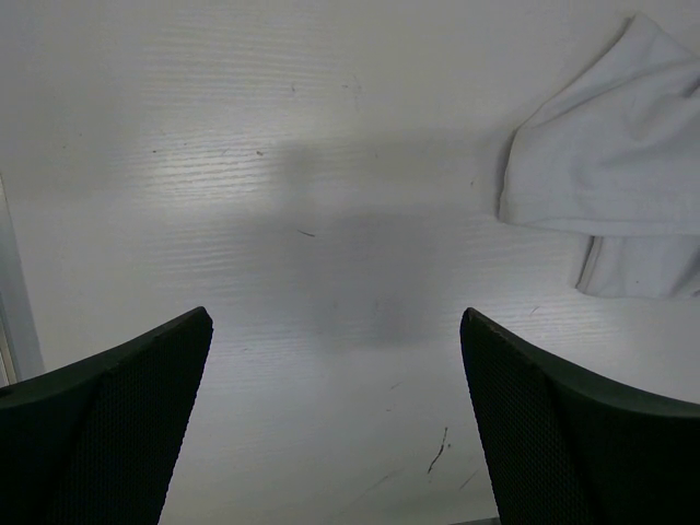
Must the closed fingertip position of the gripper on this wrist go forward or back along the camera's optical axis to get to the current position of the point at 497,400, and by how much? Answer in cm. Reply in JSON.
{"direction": "back", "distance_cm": 4.0}

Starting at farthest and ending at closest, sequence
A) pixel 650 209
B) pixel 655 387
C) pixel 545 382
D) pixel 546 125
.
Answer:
pixel 655 387, pixel 650 209, pixel 546 125, pixel 545 382

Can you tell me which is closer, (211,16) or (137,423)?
(137,423)

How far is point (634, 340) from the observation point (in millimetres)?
329

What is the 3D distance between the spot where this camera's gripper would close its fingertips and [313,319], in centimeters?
14.5

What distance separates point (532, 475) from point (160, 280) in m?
0.246

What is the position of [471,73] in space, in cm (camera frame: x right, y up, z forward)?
(7.8, 12.3, 27.2)

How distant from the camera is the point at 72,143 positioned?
0.819ft

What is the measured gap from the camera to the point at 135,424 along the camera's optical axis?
0.096 m

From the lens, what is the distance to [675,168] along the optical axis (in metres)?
0.302

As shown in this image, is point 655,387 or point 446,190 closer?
point 446,190

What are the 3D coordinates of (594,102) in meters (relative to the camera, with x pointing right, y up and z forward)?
(0.162, 0.109, 0.282)

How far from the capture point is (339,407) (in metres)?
0.308

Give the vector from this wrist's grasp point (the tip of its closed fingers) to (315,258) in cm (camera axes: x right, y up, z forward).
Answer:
(-1.7, 2.2, 13.4)

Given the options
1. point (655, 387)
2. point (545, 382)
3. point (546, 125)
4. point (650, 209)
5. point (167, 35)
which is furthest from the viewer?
point (655, 387)

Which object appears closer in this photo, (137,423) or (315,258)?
(137,423)

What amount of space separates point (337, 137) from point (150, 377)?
202 millimetres

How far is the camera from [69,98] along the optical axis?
9.64 inches

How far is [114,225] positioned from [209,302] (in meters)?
0.074

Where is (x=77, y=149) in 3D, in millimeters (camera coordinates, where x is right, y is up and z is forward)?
(-161, 69, 251)

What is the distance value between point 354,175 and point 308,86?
0.060 m

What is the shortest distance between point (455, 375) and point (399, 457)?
0.076 meters

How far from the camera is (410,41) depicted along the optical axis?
26.3 cm

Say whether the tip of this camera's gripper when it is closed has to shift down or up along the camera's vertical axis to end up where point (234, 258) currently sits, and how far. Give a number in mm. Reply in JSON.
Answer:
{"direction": "up", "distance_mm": 22}

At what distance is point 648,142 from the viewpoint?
29.5 cm

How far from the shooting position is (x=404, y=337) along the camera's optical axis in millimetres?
303

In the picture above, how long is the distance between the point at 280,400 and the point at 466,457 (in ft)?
0.500
